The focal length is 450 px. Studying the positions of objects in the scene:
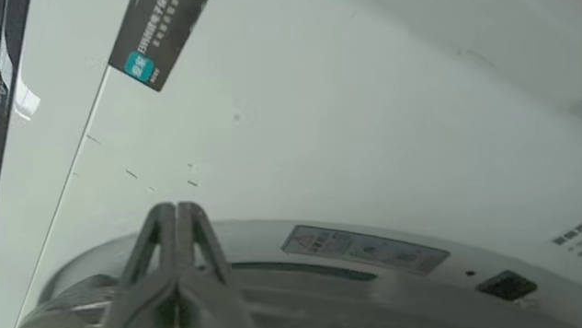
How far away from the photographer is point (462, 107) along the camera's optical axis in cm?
20.4

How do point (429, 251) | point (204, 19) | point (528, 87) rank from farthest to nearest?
1. point (429, 251)
2. point (528, 87)
3. point (204, 19)

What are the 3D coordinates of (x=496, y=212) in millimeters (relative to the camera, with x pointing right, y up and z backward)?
(92, -23, -241)

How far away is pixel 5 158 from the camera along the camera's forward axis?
23.1 cm

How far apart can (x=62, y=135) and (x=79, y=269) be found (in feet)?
0.374

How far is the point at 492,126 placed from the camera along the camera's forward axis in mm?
210

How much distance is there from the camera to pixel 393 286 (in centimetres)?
22.2

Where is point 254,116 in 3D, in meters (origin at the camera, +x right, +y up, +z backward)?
(-0.017, 0.021, -0.206)

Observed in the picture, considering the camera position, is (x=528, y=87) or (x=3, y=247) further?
(x=3, y=247)

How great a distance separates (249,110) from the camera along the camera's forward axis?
8.05 inches

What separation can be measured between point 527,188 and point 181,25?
0.547ft

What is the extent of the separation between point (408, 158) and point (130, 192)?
5.48 inches

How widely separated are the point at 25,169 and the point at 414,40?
20.4 centimetres

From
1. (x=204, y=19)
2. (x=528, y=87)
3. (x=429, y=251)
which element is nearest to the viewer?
(x=204, y=19)

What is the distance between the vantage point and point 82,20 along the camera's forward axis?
0.179 meters

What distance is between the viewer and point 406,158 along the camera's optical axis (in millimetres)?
221

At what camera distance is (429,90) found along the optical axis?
19.9 cm

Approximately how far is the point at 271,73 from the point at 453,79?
0.069 m

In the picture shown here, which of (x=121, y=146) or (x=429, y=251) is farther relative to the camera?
(x=429, y=251)

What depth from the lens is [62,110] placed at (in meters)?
0.207

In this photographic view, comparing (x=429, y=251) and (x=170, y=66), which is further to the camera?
(x=429, y=251)

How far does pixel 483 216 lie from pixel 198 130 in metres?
0.141

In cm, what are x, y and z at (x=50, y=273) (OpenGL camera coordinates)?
(-17.0, -7.8, -29.4)
